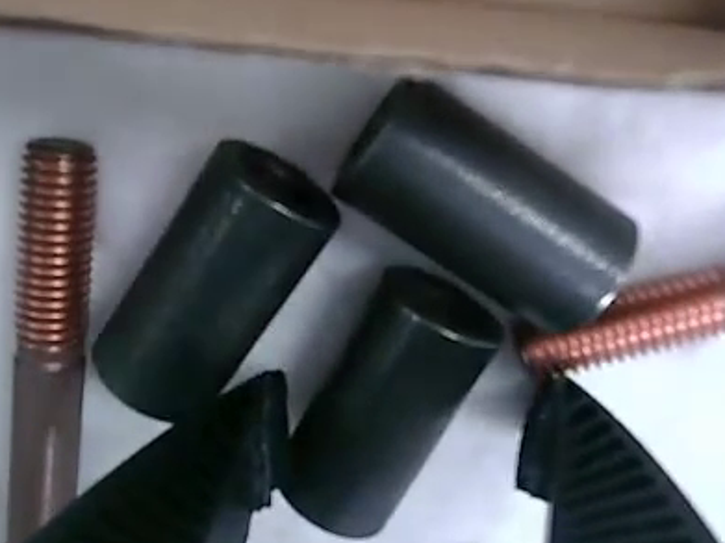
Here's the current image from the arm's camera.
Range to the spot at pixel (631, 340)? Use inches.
That's 4.5 inches.

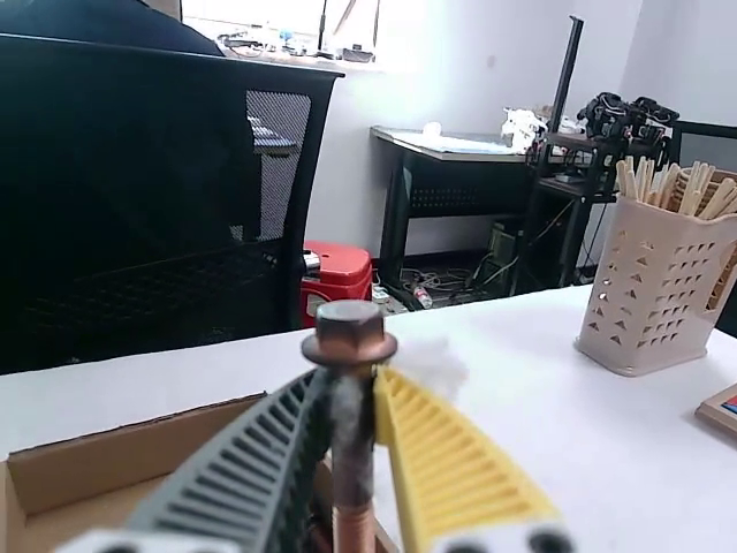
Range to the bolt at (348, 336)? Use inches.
That's 4.4 inches.

